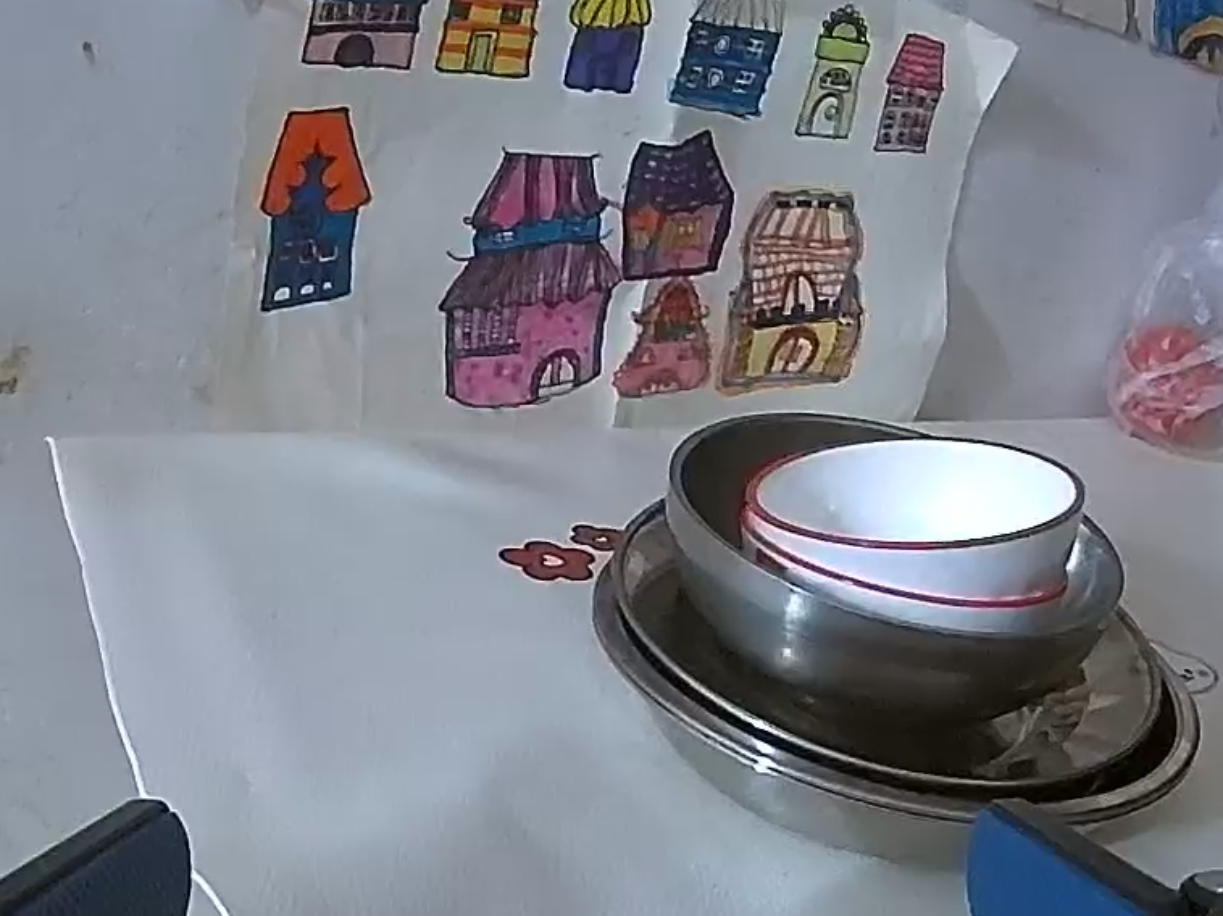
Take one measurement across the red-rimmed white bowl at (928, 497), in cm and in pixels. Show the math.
Physical span ≈ 8.3 cm
Edge pixels: (742, 524), (1080, 524)
Span in pixels = 1080 − 742 = 338 px
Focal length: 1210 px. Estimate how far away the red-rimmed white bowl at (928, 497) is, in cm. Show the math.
Depth = focal length × physical span / span in pixels = 1210 × 8.3 / 338 = 29.7 cm
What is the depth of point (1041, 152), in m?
0.619
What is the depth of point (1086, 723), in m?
0.288
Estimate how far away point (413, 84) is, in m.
0.451
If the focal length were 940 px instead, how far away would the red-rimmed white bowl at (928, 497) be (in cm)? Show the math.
Depth = focal length × physical span / span in pixels = 940 × 8.3 / 338 = 23.1 cm
